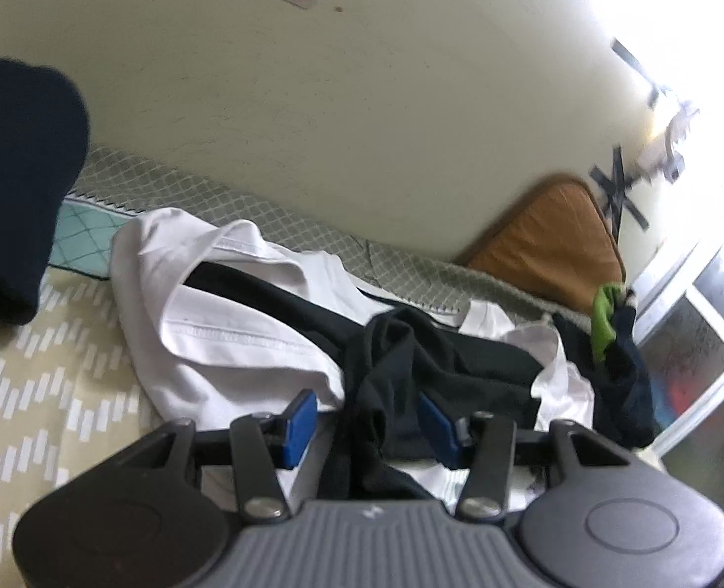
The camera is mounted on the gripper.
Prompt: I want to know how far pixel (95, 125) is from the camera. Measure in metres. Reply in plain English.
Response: Relative to the camera, pixel (95, 125) sits at a depth of 0.244 m.

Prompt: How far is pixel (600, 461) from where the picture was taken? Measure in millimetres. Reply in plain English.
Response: Looking through the camera, pixel (600, 461) is about 70 mm away.

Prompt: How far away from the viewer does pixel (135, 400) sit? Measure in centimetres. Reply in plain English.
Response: The estimated depth of pixel (135, 400) from the camera is 13.8 cm.

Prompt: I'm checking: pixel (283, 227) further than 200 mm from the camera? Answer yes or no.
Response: yes

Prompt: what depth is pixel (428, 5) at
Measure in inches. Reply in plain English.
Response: The z-distance from the camera to pixel (428, 5) is 9.9 in.

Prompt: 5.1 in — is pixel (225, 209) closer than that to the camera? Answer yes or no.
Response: no

